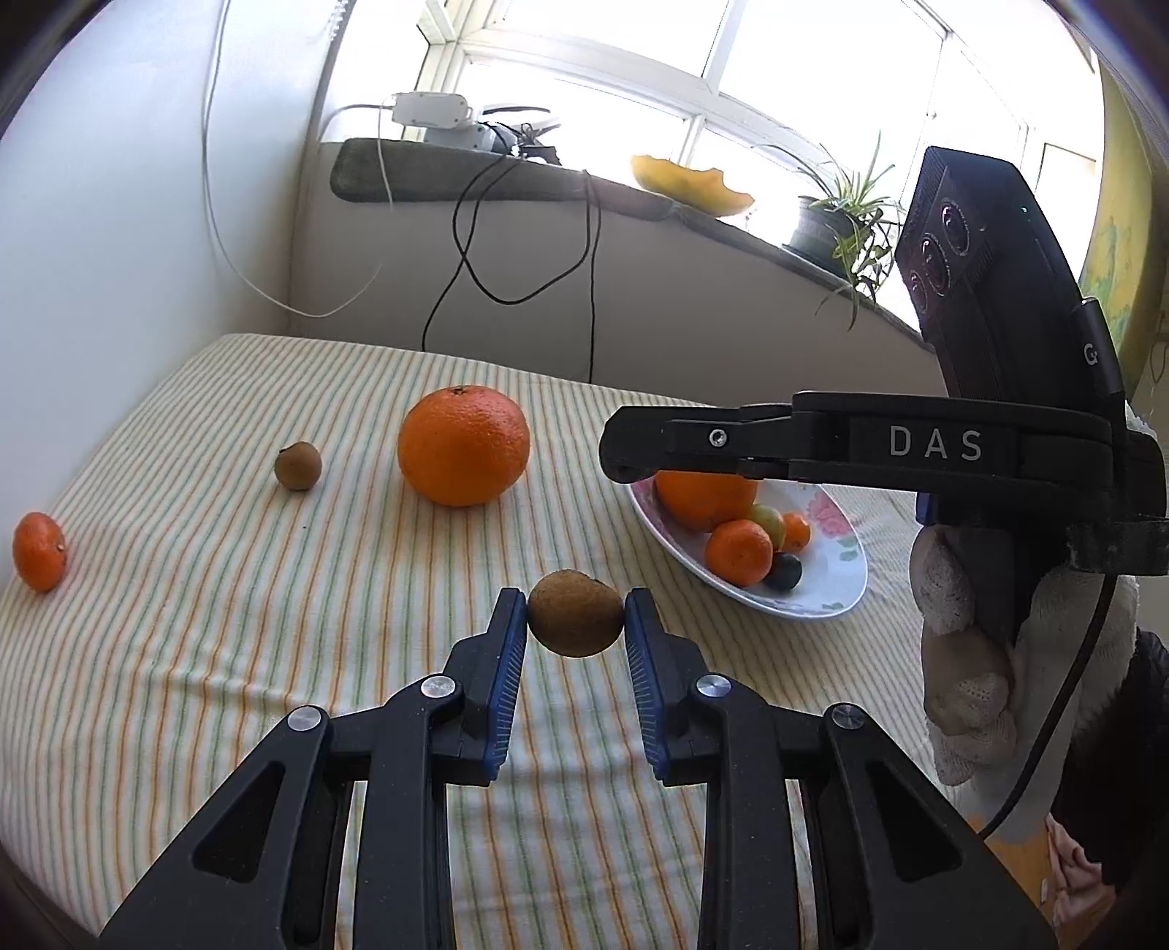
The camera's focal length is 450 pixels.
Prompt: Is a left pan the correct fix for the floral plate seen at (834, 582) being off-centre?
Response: No

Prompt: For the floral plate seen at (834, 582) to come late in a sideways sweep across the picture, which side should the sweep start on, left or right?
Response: Left

